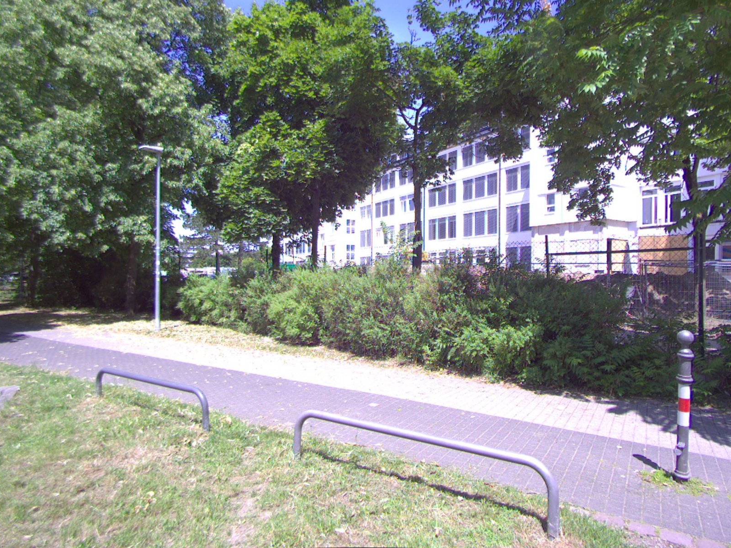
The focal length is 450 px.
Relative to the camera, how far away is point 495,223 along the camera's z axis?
49.4 meters

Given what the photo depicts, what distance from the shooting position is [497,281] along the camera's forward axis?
7.51 meters

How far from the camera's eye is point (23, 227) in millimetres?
18388

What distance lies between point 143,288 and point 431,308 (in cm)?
1308

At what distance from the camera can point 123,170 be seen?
13034 mm

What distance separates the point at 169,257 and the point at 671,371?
12621 mm

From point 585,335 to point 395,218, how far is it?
6004 cm

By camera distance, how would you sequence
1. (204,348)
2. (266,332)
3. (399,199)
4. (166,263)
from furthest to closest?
(399,199) → (166,263) → (266,332) → (204,348)

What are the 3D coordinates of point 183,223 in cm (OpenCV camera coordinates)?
(-2687, -719, 6669)

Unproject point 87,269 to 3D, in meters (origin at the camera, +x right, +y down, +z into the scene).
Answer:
(-13.67, -0.20, 22.08)

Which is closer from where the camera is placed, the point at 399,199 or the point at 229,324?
the point at 229,324

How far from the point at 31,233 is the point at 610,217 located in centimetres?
3862

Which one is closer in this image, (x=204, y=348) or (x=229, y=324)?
(x=204, y=348)

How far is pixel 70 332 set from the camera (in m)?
10.9

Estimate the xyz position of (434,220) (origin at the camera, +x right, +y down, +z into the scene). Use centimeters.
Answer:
(900, -668, 5868)

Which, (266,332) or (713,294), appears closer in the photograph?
(266,332)

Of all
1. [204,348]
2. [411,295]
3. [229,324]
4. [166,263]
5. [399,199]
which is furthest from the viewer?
[399,199]

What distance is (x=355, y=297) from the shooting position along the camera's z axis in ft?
27.7

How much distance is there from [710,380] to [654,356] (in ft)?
2.14

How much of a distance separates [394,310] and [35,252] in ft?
72.3

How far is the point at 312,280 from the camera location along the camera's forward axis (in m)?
9.43

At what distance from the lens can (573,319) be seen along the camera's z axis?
6445 mm

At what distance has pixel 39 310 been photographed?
1609cm
